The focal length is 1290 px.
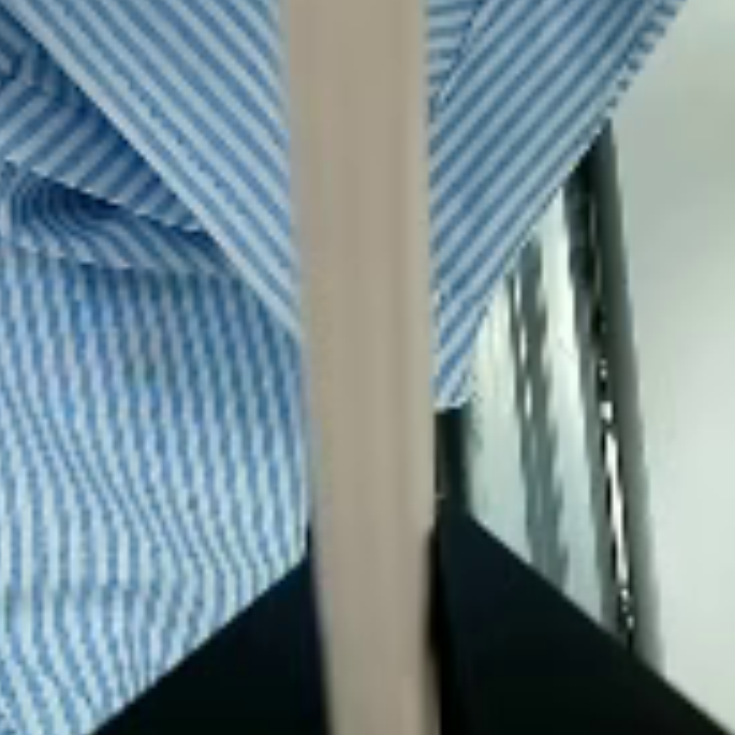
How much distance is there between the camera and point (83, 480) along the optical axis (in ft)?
0.823

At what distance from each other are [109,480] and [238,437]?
26mm

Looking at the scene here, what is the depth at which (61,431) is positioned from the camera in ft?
0.823

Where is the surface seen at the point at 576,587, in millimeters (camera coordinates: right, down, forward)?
(49, 52, 303)

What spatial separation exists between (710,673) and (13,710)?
161 mm

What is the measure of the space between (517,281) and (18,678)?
0.470 ft

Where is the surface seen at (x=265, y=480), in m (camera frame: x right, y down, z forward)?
(-0.020, 0.023, 0.258)

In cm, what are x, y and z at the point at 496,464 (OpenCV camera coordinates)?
(3.0, 2.3, 30.3)

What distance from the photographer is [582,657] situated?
0.121 metres

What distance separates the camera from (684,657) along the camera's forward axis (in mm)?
306

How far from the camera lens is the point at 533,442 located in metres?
0.305

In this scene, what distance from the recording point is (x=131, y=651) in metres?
0.249

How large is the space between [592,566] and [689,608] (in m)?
0.026

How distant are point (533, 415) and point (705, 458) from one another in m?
0.045

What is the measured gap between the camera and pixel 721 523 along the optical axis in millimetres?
312

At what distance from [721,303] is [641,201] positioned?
0.032 m

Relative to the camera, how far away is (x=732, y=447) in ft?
1.030

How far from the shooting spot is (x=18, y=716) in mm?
245
